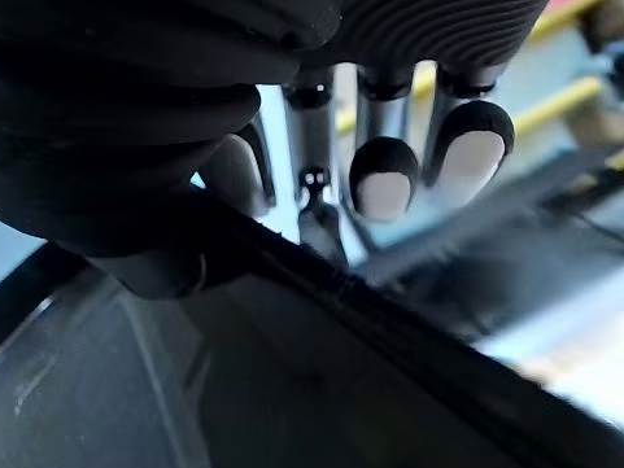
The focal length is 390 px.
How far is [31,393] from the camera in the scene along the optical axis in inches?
5.79

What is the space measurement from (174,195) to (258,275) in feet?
0.102

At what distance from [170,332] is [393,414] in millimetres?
70

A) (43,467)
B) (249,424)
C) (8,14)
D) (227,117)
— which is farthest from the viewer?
(43,467)

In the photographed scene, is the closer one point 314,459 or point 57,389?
point 314,459

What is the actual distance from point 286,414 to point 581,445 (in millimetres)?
53

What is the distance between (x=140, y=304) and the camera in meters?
0.130

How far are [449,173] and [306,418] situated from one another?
0.075 metres

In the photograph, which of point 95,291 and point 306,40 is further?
point 95,291

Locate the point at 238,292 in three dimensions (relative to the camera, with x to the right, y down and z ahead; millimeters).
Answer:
(-18, 14, 95)

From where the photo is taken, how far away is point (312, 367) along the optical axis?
0.082m

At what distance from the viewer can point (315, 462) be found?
77 millimetres

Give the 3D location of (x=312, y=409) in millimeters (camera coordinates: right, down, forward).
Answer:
(0, 35, 80)

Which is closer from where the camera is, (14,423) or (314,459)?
(314,459)

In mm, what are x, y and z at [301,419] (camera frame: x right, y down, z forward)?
(-2, 38, 81)

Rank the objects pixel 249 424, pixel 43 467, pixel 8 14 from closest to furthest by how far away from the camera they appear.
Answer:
pixel 8 14
pixel 249 424
pixel 43 467

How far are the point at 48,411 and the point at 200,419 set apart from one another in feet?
0.256

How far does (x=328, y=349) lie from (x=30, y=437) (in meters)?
0.123

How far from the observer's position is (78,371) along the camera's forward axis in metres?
0.139

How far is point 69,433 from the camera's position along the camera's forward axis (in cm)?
12.8

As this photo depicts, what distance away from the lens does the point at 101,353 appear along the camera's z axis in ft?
0.443

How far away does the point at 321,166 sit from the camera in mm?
119

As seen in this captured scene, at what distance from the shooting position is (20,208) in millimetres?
61
